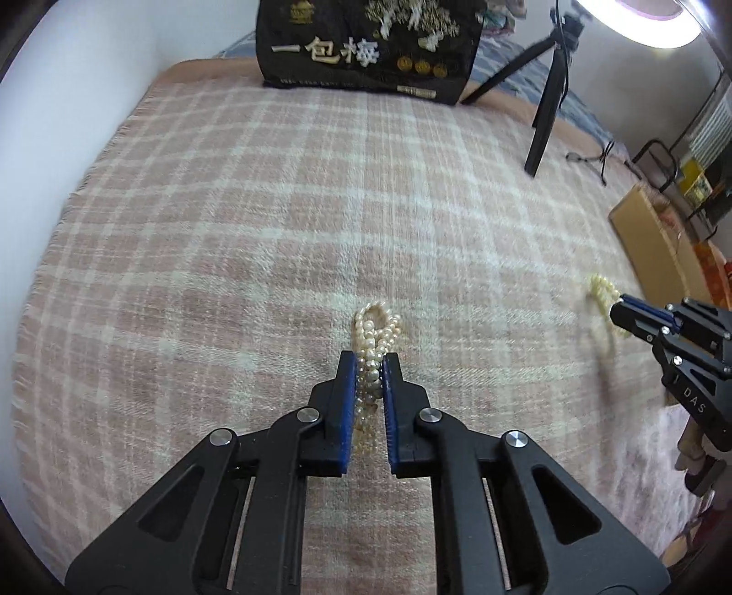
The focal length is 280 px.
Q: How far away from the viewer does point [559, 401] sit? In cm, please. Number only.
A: 14.5
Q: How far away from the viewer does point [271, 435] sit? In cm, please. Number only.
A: 6.7
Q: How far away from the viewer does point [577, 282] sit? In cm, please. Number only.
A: 18.9
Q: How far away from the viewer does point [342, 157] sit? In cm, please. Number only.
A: 20.1
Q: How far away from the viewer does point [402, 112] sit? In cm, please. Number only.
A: 24.6
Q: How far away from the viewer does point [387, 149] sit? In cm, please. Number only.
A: 21.3
